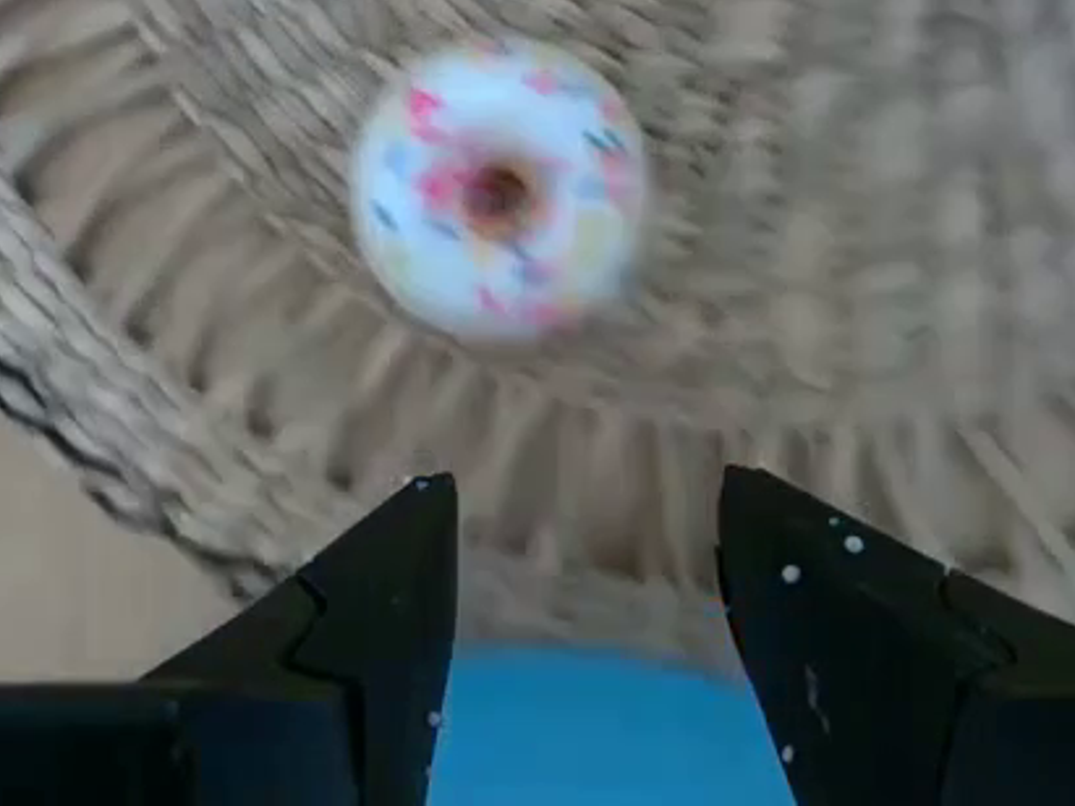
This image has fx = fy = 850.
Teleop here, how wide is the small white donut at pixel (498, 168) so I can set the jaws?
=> 4.6 cm
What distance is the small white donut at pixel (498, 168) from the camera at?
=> 13.0 cm
